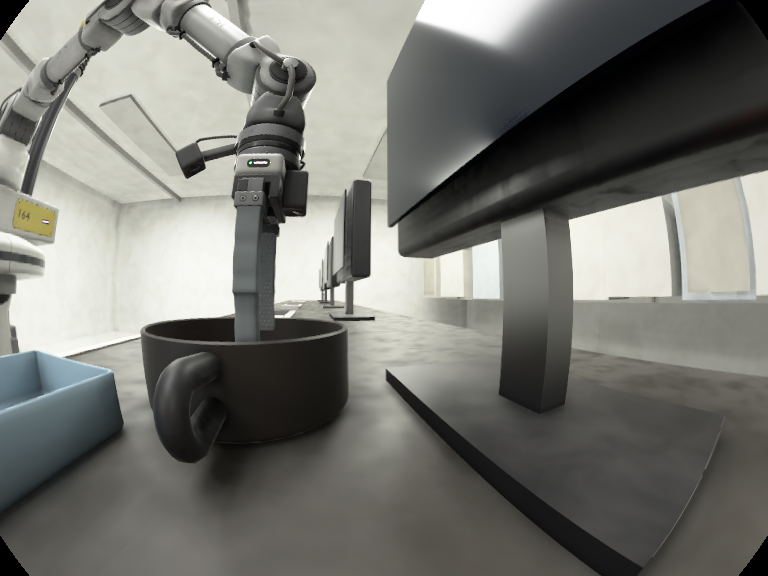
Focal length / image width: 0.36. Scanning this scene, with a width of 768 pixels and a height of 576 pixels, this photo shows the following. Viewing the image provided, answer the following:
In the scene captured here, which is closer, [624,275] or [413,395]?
[413,395]

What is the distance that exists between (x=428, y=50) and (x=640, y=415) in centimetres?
40.2

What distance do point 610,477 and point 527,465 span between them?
45 mm

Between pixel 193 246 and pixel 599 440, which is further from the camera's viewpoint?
pixel 193 246

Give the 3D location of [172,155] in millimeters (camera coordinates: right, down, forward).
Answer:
(-3357, -2103, 3102)

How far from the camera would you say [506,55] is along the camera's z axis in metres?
0.12

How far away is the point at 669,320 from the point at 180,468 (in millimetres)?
3961

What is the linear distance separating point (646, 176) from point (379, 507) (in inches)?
8.33

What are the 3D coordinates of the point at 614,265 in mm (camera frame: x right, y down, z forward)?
(1856, -181, 1668)

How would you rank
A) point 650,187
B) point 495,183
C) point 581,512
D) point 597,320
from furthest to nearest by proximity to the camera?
point 597,320 → point 495,183 → point 650,187 → point 581,512

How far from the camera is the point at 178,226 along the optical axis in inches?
195.03

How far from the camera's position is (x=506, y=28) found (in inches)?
4.46

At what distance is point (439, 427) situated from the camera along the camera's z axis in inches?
6.84

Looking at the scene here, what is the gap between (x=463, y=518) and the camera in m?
0.09

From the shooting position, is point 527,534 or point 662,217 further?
point 662,217

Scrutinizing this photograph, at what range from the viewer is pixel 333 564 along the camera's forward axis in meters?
0.06

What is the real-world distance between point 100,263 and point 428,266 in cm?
750.7

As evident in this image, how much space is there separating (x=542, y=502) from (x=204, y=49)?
1.542 feet

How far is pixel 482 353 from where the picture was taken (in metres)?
0.44

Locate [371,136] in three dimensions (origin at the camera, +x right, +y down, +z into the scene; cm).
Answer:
(-17.7, -214.3, 349.1)

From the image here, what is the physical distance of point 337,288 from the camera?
5.91 m

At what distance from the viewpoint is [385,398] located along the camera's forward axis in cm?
25.1

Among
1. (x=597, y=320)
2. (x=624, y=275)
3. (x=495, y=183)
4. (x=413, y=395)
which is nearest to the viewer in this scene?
(x=495, y=183)
